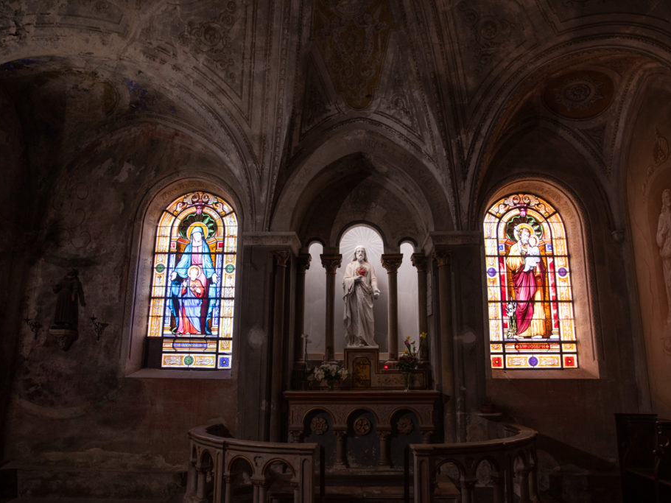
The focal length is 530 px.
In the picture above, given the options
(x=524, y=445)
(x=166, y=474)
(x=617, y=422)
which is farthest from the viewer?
(x=166, y=474)

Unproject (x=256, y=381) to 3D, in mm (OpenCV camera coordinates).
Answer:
(-1295, 2134, 8714)

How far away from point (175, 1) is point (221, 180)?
333 cm

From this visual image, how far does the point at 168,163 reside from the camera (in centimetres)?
1052

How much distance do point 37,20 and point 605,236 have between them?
1005cm

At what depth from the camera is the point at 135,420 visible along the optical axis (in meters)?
9.28

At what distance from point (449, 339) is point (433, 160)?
10.5ft

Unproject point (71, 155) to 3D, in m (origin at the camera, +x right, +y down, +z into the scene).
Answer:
(-5.06, -1.85, 10.25)

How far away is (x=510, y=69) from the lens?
8619 mm

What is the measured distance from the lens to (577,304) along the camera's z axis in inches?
378

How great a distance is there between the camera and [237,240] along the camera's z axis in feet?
34.2

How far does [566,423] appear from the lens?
8735 mm

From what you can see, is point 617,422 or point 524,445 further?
point 617,422

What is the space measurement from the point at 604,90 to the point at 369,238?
17.0 feet

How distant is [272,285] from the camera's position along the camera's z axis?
9.23 metres

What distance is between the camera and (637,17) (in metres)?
7.39

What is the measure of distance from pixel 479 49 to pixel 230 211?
219 inches

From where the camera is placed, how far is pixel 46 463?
9.12 metres

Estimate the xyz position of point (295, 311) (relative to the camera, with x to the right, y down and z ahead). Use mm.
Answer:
(-757, 1154, 10092)

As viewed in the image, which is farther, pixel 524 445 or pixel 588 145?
pixel 588 145

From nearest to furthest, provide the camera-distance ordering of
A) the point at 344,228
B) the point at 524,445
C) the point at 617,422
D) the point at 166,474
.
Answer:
the point at 524,445 → the point at 617,422 → the point at 166,474 → the point at 344,228

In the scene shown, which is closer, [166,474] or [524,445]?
[524,445]

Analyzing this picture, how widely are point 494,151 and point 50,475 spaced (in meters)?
9.56
